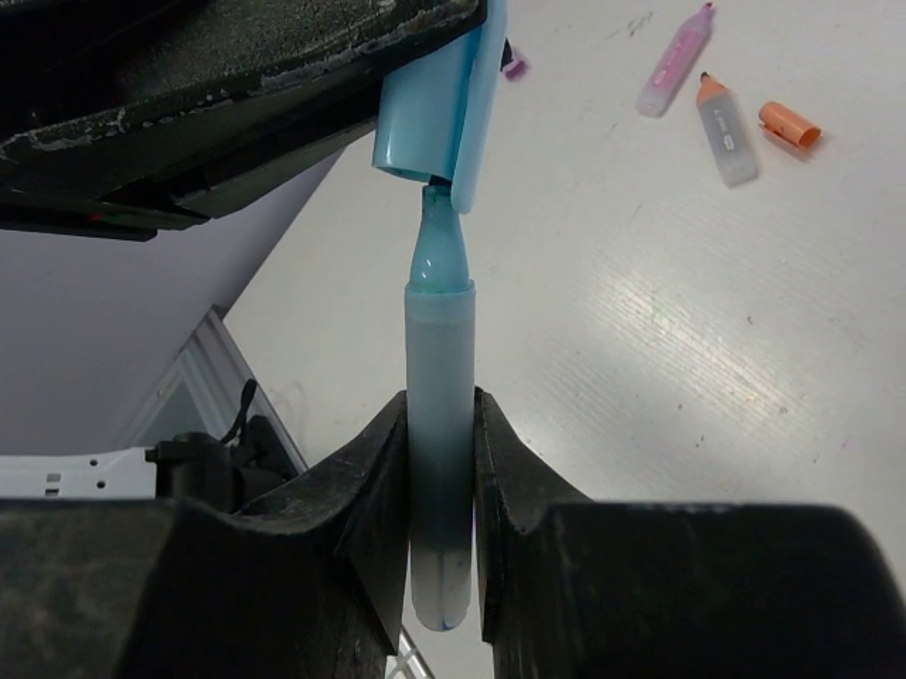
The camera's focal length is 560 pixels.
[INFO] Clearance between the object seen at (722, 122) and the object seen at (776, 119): 0.011m
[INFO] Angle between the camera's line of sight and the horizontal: 53°
